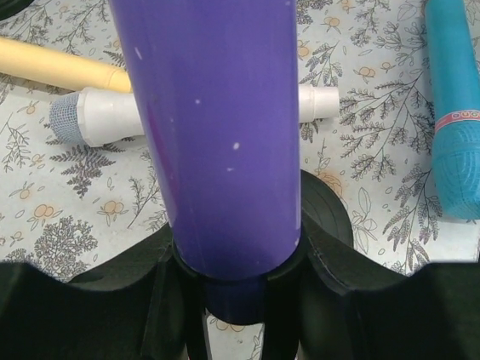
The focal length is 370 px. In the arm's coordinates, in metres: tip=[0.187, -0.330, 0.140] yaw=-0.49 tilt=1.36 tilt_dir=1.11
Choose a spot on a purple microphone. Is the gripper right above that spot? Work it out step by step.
Purple microphone: at (204, 2)
Spot straight below the gripper: (244, 205)
Gap right in the picture: about 0.005 m, ignoring height (the point only appears left of the landing spot because of the viewpoint)
Gap up in the picture: about -0.004 m
Picture right, in the arm's axes = (cos(yaw), sin(yaw)) = (cos(-0.49), sin(-0.49)) = (0.882, -0.471)
Picture up, in the arm's axes = (-sin(yaw), cos(yaw)) = (0.471, 0.882)
Move = gap right * picture right + gap up * picture up = 0.005 * (0.882, -0.471) + (-0.004) * (0.471, 0.882) = (0.003, -0.006) m
Target = tip + move = (0.187, -0.330) + (0.003, -0.006) = (0.190, -0.336) m
Length of the move = sqrt(0.003^2 + (-0.006)^2) = 0.007 m
Lined up (within 0.02 m)? 0.007 < 0.02, so yes
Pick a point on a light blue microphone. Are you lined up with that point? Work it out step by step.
Light blue microphone: at (467, 155)
Spot straight below the gripper: (244, 205)
Gap right in the picture: about 0.137 m
Gap up in the picture: about 0.063 m
Picture right, in the arm's axes = (cos(yaw), sin(yaw)) = (cos(-0.49), sin(-0.49)) = (0.882, -0.471)
Picture up, in the arm's axes = (-sin(yaw), cos(yaw)) = (0.471, 0.882)
Move = gap right * picture right + gap up * picture up = 0.137 * (0.882, -0.471) + 0.063 * (0.471, 0.882) = (0.151, -0.009) m
Target = tip + move = (0.187, -0.330) + (0.151, -0.009) = (0.338, -0.339) m
Length of the move = sqrt(0.151^2 + (-0.009)^2) = 0.151 m
Lined up (within 0.02 m)? 0.151 >= 0.02, so no
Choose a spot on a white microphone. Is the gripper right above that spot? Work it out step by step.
White microphone: at (94, 117)
Spot straight below the gripper: (244, 205)
Gap right in the picture: about -0.130 m
Gap up in the picture: about 0.108 m
Picture right, in the arm's axes = (cos(yaw), sin(yaw)) = (cos(-0.49), sin(-0.49)) = (0.882, -0.471)
Picture up, in the arm's axes = (-sin(yaw), cos(yaw)) = (0.471, 0.882)
Move = gap right * picture right + gap up * picture up = -0.130 * (0.882, -0.471) + 0.108 * (0.471, 0.882) = (-0.064, 0.156) m
Target = tip + move = (0.187, -0.330) + (-0.064, 0.156) = (0.123, -0.174) m
Length of the move = sqrt((-0.064)^2 + 0.156^2) = 0.169 m
Lined up (within 0.02 m)? 0.169 >= 0.02, so no
